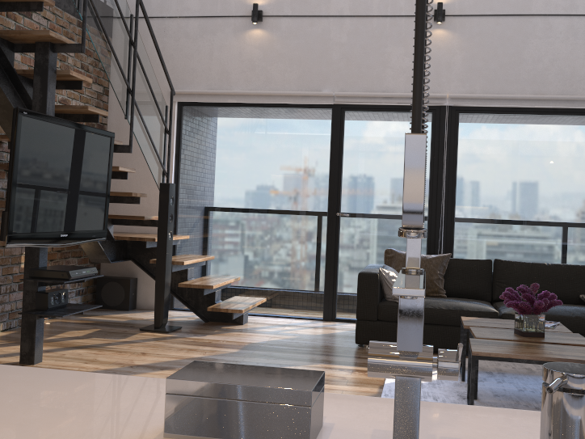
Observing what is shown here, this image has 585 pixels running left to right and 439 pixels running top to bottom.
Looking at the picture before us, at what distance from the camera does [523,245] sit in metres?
6.48

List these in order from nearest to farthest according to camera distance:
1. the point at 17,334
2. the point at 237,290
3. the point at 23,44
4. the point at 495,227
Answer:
the point at 23,44 < the point at 17,334 < the point at 495,227 < the point at 237,290

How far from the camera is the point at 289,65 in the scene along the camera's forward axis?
22.2ft

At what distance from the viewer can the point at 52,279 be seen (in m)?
4.32

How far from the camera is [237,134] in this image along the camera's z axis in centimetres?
695

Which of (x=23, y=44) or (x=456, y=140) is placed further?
(x=456, y=140)

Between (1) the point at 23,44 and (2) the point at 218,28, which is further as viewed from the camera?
(2) the point at 218,28

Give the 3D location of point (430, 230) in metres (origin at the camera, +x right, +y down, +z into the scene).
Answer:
(1.27, 0.10, 6.61)

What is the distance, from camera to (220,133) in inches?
275

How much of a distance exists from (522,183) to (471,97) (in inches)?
35.7

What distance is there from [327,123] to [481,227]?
5.66 feet

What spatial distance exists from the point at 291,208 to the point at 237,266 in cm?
77

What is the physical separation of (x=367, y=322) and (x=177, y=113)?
9.72 feet

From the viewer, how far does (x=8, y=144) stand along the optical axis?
542 centimetres

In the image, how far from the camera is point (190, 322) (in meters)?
6.33

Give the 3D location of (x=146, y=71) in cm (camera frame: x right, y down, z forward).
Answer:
(-113, -115, 557)

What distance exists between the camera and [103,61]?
4840mm

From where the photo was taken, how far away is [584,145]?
20.9 ft

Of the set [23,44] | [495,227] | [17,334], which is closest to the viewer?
[23,44]

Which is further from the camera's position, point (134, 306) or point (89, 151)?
point (134, 306)

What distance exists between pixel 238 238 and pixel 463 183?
7.19 ft

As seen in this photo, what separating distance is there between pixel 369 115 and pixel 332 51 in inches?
27.4

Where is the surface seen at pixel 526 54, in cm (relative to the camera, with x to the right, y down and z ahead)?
(210, -148, 638)
